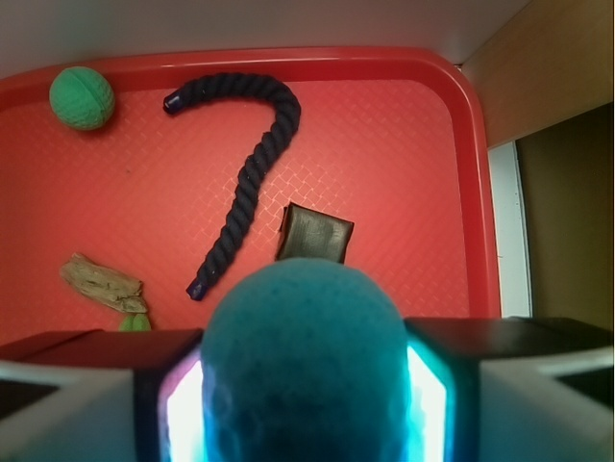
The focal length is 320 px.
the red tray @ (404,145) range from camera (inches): 9.3
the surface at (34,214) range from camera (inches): 8.2
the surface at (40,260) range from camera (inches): 8.2
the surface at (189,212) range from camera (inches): 8.7
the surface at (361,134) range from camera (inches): 9.2
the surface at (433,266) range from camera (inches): 9.3
